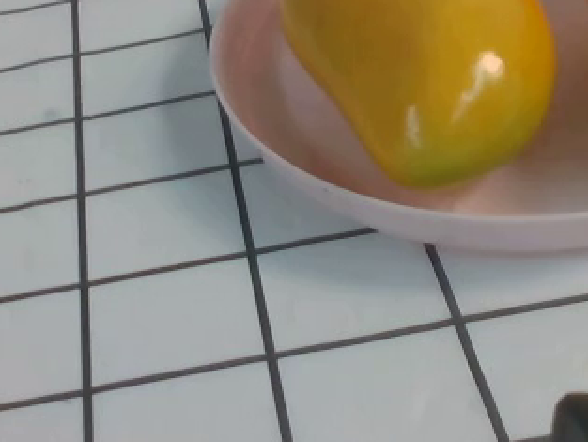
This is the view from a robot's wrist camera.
Of point (363, 437) and point (175, 239), which one is farther from the camera? Answer: point (175, 239)
What distance separates the mangoes at (416, 29) from the camera? Answer: 299 millimeters
What's the range from the camera to the pink plate at (511, 204)? Answer: 312 millimeters
Camera distance of point (487, 269)? Answer: 300 millimeters
camera to point (532, 292) distance pls Answer: 292 millimeters
Checking: how far is the pink plate at (511, 204) from the mangoes at (416, 29)? Answer: 54 millimeters
For the log: distance between point (532, 292) and point (363, 437)? Answer: 61 millimeters
How far back from the lens is point (363, 222)? Answer: 307 millimeters
